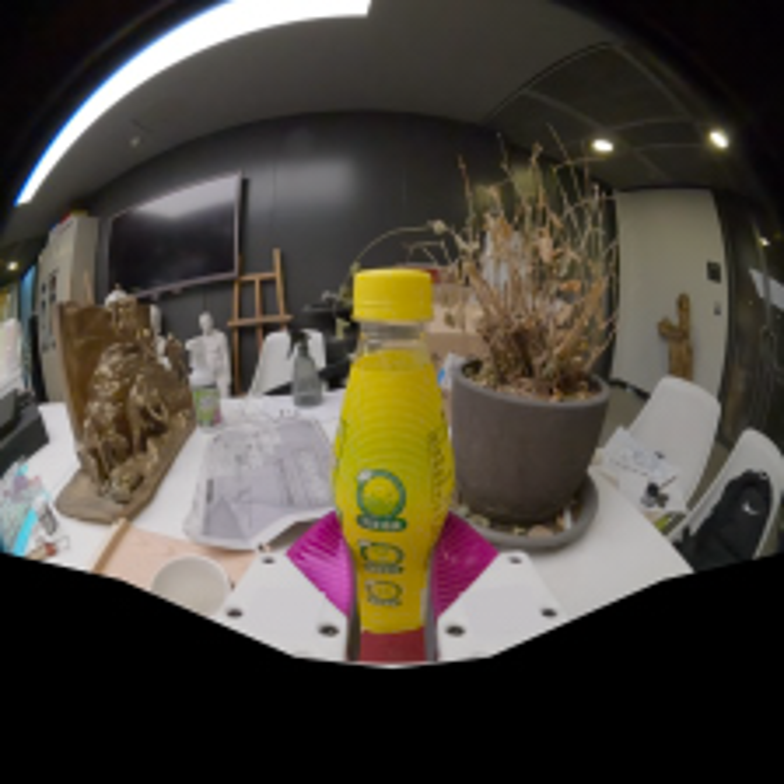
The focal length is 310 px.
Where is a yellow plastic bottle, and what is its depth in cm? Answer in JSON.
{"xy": [393, 481], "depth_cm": 10.0}
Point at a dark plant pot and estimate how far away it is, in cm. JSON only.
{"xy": [519, 460], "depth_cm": 32.0}
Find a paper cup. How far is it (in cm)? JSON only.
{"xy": [197, 582], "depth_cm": 19.5}
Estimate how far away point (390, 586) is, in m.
0.117
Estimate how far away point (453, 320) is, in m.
0.632
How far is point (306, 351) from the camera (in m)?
0.777
